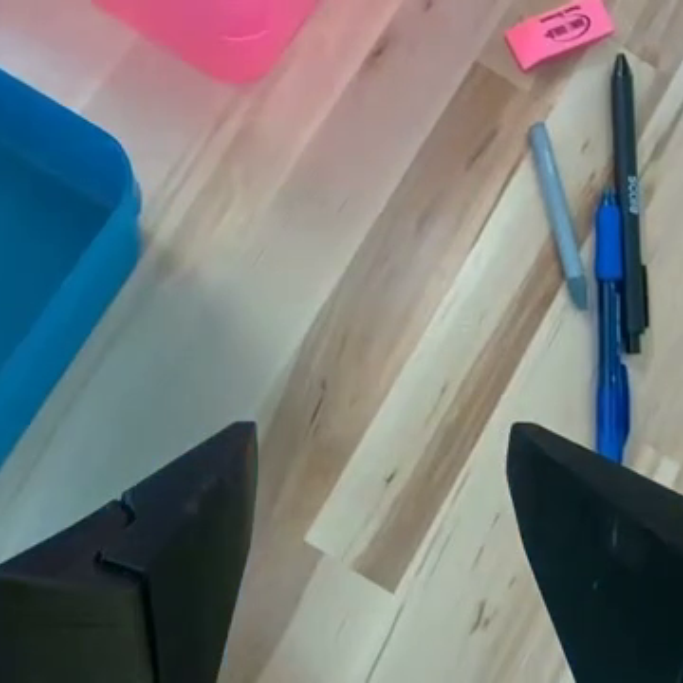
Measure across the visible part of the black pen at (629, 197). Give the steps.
Physical size: about 14.3 cm
Edge pixels: (622, 55), (637, 351)
Apparent size = sqrt((637 - 622)^2 + (351 - 55)^2) = 296 px
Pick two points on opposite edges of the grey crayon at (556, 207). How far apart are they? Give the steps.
Physical size: about 8.8 cm
Edge pixels: (536, 124), (582, 308)
Apparent size = sqrt((582 - 536)^2 + (308 - 124)^2) = 190 px
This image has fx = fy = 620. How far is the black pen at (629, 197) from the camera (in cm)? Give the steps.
Depth = focal length * physical size / apparent size = 620 * 14.3 / 296 = 30.0 cm
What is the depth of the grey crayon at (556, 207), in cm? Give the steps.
Depth = focal length * physical size / apparent size = 620 * 8.8 / 190 = 28.7 cm
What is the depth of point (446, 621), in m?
0.258
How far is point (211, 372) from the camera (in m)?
0.261
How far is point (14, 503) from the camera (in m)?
0.245
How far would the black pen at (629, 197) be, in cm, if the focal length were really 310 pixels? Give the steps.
Depth = focal length * physical size / apparent size = 310 * 14.3 / 296 = 15.0 cm
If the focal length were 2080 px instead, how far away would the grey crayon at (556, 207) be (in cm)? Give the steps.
Depth = focal length * physical size / apparent size = 2080 * 8.8 / 190 = 96.3 cm
